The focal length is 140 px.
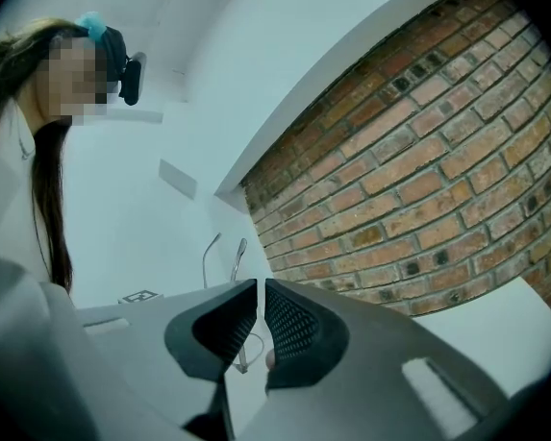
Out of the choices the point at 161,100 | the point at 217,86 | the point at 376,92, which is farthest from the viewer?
the point at 161,100

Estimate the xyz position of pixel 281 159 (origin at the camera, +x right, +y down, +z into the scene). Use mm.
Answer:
(24, -239, 533)

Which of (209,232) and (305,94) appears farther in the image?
(209,232)

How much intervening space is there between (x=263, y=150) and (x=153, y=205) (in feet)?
1.766

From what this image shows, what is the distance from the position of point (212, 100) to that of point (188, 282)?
33.34 inches

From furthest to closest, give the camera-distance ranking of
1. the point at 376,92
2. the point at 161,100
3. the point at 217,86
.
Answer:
the point at 161,100, the point at 217,86, the point at 376,92

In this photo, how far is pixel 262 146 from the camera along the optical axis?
1.545 feet

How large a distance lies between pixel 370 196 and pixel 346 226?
0.107 m

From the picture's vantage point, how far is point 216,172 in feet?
1.874

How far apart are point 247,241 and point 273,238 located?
127 mm

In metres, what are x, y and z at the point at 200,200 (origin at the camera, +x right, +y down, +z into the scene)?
(-0.352, -0.092, 0.626)

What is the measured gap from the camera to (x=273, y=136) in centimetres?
44.6

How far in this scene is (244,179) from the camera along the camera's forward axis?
0.714 m

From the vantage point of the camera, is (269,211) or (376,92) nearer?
(376,92)

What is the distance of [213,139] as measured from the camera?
0.550 metres

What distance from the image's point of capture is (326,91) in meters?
0.358

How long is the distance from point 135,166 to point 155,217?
12.49 inches

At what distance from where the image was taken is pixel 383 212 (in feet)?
1.086

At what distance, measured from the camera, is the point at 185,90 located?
81.0 cm

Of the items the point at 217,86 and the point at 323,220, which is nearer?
the point at 323,220

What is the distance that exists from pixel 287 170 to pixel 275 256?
0.360m

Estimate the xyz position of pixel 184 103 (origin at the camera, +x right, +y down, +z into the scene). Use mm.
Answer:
(-651, -840, 736)

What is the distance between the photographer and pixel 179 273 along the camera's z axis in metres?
0.488
